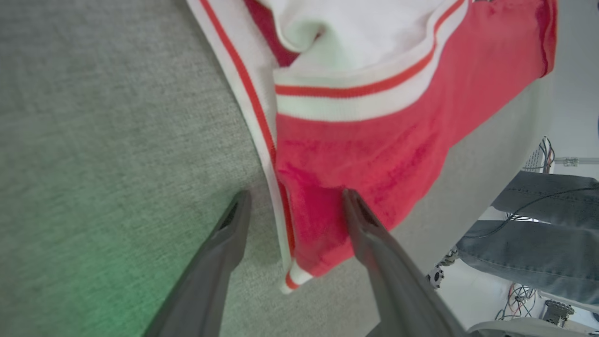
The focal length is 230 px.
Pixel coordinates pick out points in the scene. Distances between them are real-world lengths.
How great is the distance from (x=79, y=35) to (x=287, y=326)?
163mm

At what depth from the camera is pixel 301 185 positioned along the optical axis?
10.2cm

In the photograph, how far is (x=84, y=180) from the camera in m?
0.082

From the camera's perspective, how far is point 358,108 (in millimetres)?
93

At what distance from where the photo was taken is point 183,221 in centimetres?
9.7

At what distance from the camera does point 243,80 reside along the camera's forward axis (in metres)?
0.099

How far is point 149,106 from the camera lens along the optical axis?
88 millimetres

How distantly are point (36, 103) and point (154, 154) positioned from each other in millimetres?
40

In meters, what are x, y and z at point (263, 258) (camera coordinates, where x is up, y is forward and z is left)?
(-0.049, 0.115, 0.017)

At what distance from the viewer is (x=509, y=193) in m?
0.784

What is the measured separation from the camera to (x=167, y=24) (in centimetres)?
8.8

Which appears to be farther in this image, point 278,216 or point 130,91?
point 278,216

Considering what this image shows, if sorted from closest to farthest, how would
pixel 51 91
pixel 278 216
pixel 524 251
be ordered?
pixel 51 91, pixel 278 216, pixel 524 251

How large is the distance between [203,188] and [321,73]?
67mm

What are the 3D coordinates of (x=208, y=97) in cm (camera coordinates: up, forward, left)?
(2.6, 9.6, 3.7)

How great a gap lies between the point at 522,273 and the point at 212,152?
809 millimetres

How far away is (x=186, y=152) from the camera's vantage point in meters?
0.094

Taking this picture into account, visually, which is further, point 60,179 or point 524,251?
point 524,251

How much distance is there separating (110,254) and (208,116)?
6.6 centimetres

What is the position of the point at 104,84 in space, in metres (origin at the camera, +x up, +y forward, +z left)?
(0.027, 0.082, 0.069)

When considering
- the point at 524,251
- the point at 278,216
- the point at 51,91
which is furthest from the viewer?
the point at 524,251

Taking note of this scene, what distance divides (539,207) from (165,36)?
1.014m
